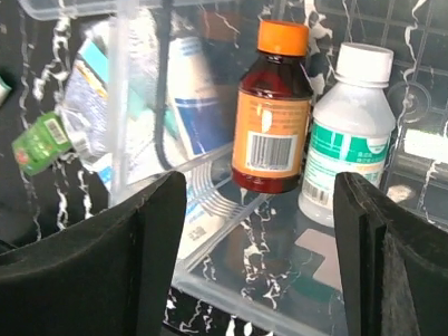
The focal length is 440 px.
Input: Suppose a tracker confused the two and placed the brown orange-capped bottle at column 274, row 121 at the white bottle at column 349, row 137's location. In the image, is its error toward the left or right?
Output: right
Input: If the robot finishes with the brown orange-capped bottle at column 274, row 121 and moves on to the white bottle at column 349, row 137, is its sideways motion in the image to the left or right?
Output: right
